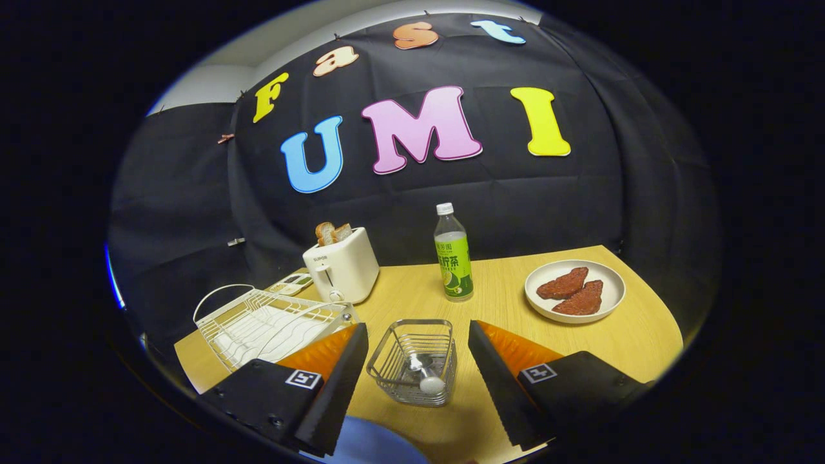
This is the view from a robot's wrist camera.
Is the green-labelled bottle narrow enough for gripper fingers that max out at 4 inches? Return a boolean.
true
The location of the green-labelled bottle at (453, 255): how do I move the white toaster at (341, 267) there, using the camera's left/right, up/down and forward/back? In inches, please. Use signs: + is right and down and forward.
[8.7, -1.4, -2.5]
